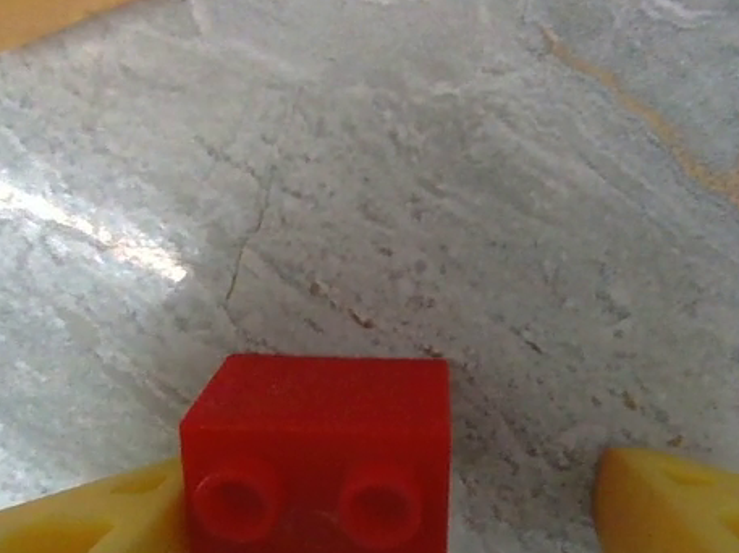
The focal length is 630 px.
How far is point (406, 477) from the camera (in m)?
0.071
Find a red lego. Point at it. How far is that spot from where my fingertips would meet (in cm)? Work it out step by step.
Where the fingertips would meet: pixel (416, 480), depth: about 9.3 cm
Red lego: pixel (316, 460), depth: about 7.2 cm
Ahead = object depth - fingertip depth = 7.2 - 9.3 = -2.1 cm
Right of the fingertips: about -1.2 cm
Down from the fingertips: about -1.0 cm
Total distance = sqrt(ahead^2 + right^2 + down^2) = sqrt((-2.1)^2 + (-1.2)^2 + (-1.0)^2) = 2.6 cm
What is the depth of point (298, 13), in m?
0.078
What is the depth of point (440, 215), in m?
0.084
